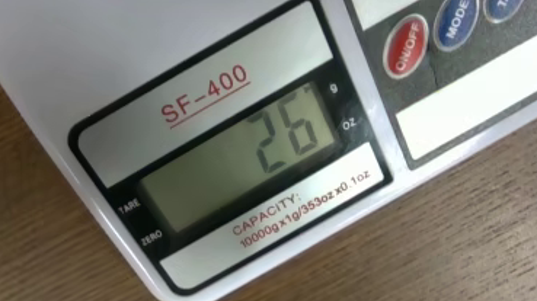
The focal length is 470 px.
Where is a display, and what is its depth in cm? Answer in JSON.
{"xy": [283, 134], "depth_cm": 12.1}
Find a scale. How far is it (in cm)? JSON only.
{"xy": [253, 76], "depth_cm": 11.4}
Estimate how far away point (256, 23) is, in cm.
11.0
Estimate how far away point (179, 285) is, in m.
0.130
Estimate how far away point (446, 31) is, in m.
0.119
